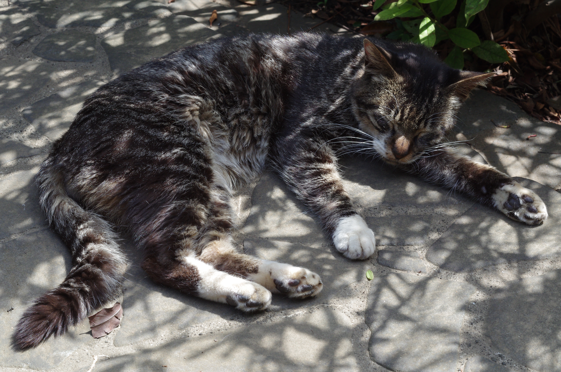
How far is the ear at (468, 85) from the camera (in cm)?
119.2
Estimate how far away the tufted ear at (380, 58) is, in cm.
117.8
